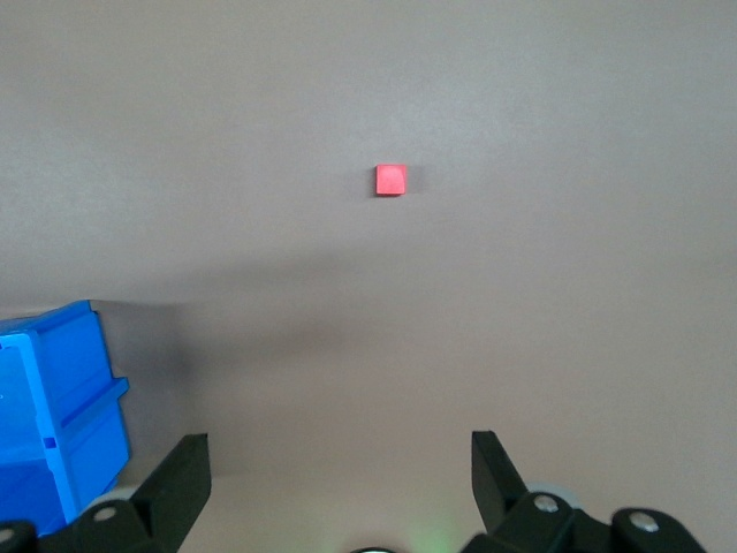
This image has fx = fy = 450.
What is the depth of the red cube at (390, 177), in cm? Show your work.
Actual size ~ 3.9 cm
Endpoints: (390, 164), (390, 196)
Apparent size = 196 - 164 = 32 px
Distance = focal length * actual size / apparent size = 450 * 3.9 / 32 = 54.8 cm
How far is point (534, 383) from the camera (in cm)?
63.2
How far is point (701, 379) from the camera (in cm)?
63.5
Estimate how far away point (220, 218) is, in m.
0.578
